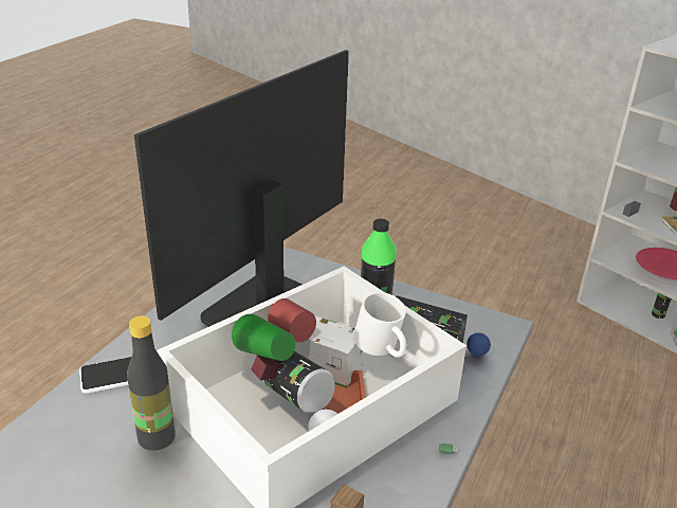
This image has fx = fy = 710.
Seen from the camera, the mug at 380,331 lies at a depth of 116.5 centimeters.
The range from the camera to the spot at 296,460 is 97.7 centimeters.
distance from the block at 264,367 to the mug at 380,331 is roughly 19.8 centimeters
